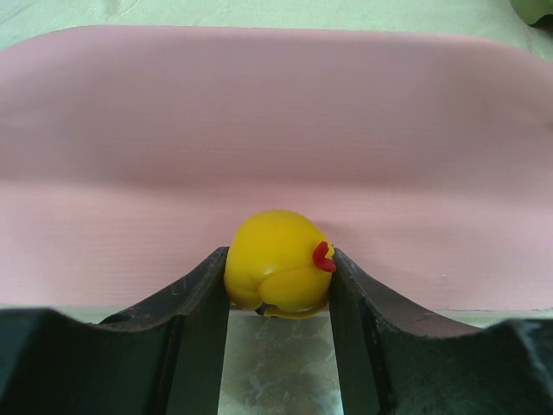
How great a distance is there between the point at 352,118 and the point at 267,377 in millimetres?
143

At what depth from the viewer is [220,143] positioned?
7.18 inches

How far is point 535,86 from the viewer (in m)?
0.20

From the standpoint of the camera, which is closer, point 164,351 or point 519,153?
point 164,351

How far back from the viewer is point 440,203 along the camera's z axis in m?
0.17

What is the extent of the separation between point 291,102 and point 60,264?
14.3 cm

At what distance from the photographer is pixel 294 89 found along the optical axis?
0.20 m

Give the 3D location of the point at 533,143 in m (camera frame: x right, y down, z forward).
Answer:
(0.139, -0.039, 0.187)

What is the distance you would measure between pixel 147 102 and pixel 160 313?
0.502ft

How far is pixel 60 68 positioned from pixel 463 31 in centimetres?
29.1

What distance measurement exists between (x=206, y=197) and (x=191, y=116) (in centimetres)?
5.2

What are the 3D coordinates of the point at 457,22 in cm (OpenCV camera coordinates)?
(14.1, -15.4, 27.2)

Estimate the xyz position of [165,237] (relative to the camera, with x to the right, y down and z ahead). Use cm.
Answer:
(-5.6, 1.2, 16.0)

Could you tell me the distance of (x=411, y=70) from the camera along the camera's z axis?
0.21 m

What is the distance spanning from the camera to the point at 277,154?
0.591 feet

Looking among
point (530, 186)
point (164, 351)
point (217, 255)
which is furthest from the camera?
point (530, 186)

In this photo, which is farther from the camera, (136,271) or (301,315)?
(136,271)

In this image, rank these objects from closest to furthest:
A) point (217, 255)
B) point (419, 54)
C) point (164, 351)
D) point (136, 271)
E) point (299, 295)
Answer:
point (164, 351) < point (299, 295) < point (217, 255) < point (136, 271) < point (419, 54)

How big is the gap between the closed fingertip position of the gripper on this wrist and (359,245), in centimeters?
3.9

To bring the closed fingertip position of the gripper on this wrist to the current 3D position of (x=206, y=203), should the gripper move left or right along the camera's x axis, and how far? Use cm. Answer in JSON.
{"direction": "left", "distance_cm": 3.7}

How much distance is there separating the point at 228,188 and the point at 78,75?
11.9 cm

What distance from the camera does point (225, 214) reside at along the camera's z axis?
16.6 centimetres

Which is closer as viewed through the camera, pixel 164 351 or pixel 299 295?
pixel 164 351

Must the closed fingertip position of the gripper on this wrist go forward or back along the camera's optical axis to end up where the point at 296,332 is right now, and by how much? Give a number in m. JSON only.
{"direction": "forward", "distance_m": 0.022}

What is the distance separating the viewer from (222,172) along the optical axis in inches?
6.90

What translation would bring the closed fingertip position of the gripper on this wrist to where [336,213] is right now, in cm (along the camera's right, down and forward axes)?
(2.7, -1.7, 1.8)

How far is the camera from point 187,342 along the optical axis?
0.08 m
